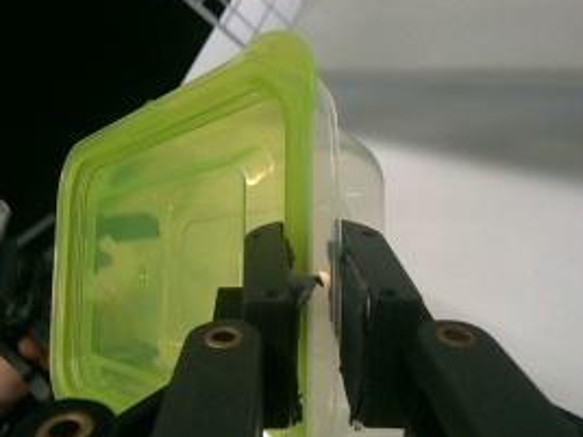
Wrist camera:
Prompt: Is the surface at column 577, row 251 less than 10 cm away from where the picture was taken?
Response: no

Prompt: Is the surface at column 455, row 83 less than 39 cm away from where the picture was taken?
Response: yes

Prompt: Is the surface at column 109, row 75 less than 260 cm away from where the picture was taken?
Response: yes

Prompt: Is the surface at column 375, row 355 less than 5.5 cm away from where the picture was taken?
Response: no

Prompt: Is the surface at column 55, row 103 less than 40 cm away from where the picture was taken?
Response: no

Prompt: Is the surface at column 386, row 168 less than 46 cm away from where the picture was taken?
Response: yes

